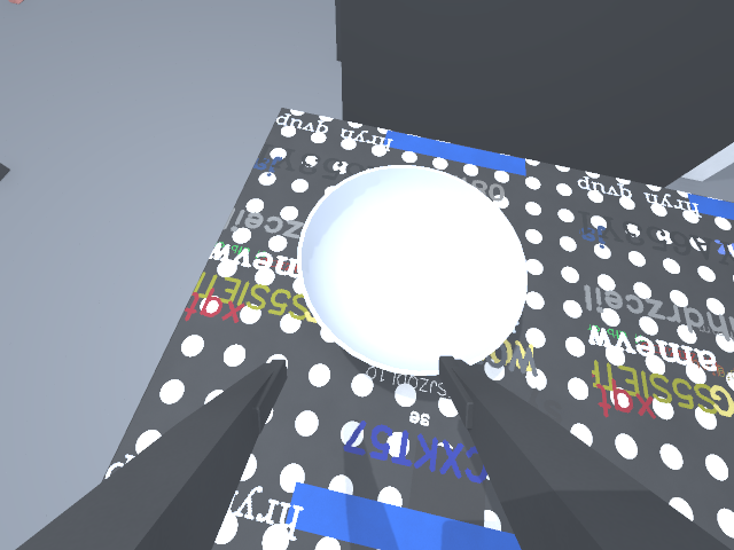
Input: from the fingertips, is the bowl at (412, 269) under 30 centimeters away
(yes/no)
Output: Yes
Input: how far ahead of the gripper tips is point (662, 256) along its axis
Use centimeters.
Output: 16.1 centimeters
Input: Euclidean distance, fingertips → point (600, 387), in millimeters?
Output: 229 millimeters
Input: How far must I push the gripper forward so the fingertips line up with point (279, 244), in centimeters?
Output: 14.9 centimeters
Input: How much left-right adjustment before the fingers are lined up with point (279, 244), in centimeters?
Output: 7.8 centimeters to the left
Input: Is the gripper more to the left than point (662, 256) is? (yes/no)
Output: Yes
